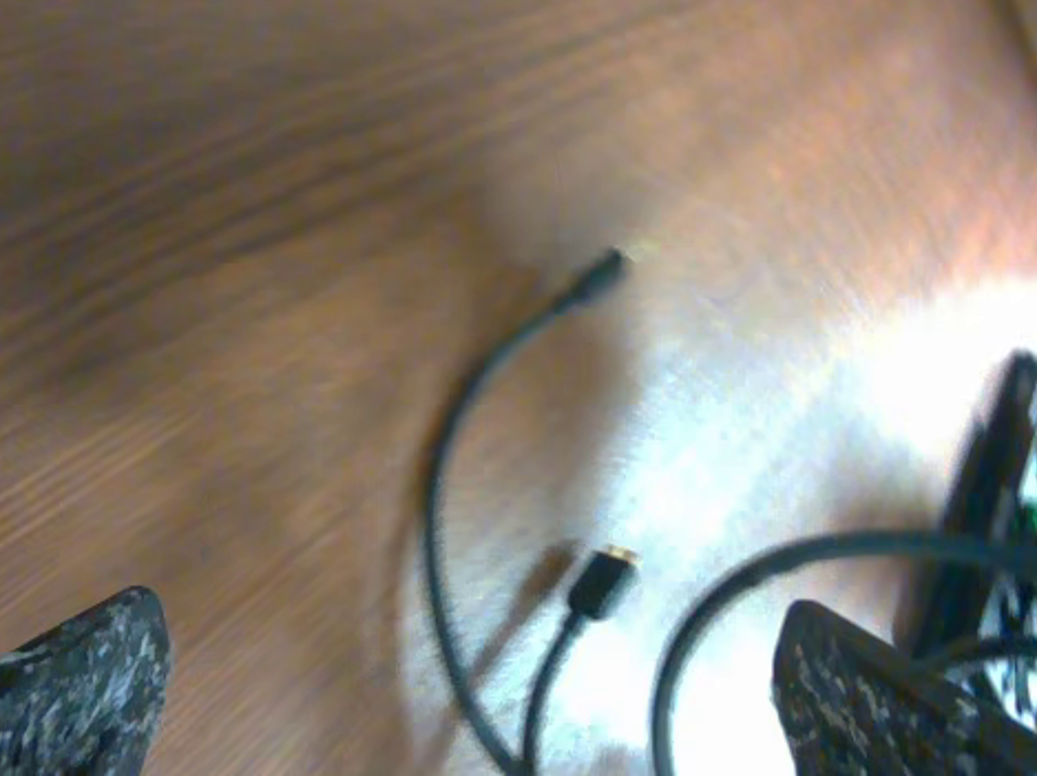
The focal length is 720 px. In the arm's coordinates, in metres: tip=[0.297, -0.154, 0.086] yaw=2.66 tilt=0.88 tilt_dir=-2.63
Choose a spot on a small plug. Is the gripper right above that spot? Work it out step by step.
Small plug: pixel (604, 580)
Going straight down, the gripper lands at: (251, 597)
Gap right in the picture: about 0.114 m
Gap up in the picture: about 0.003 m
Picture right, in the arm's axes = (cos(yaw), sin(yaw)) = (cos(2.66), sin(2.66)) = (-0.886, 0.463)
Picture up, in the arm's axes = (-sin(yaw), cos(yaw)) = (-0.463, -0.886)
Move = gap right * picture right + gap up * picture up = 0.114 * (-0.886, 0.463) + 0.003 * (-0.463, -0.886) = (-0.102, 0.050) m
Target = tip + move = (0.297, -0.154) + (-0.102, 0.050) = (0.195, -0.104) m
Distance to move = sqrt((-0.102)^2 + 0.050^2) = 0.114 m
Lined up (within 0.02 m)? 0.114 >= 0.02, so no
